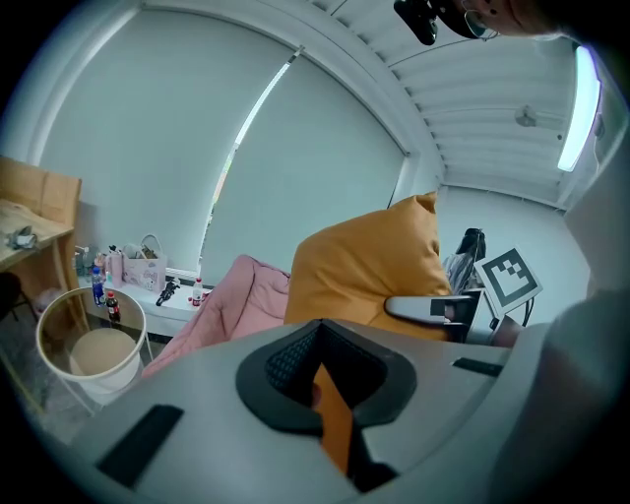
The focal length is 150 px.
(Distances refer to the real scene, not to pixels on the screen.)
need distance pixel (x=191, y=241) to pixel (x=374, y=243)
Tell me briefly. As the crow flies, pixel (x=191, y=241) to pixel (x=374, y=243) is 117.9 cm.
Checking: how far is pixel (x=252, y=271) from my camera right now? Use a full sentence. The estimated depth of pixel (x=252, y=271) from the camera is 77.4 cm.
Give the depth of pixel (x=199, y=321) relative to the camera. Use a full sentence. Seen from the camera, pixel (x=199, y=321) lies at a depth of 48.0 cm.
